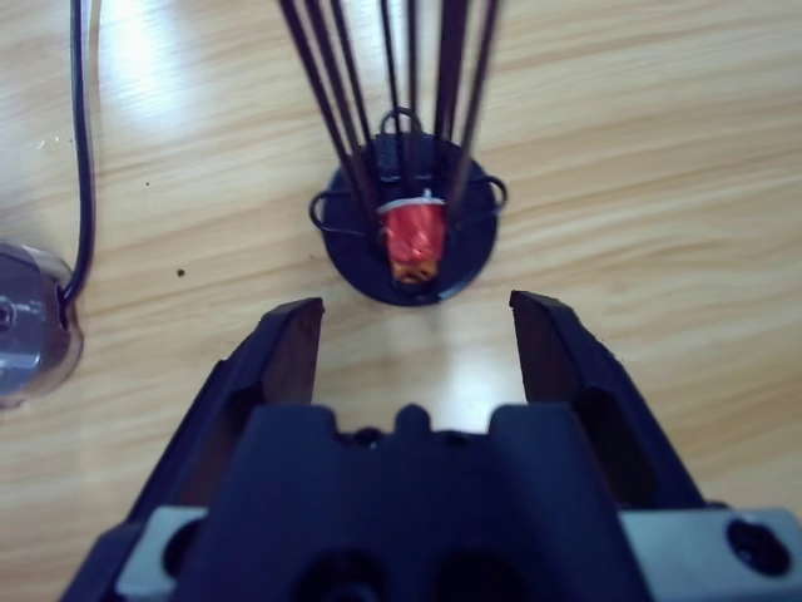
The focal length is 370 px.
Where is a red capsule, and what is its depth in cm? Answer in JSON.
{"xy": [414, 238], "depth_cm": 18.1}
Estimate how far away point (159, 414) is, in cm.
22.4
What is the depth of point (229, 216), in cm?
23.7
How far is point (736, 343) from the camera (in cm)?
22.7
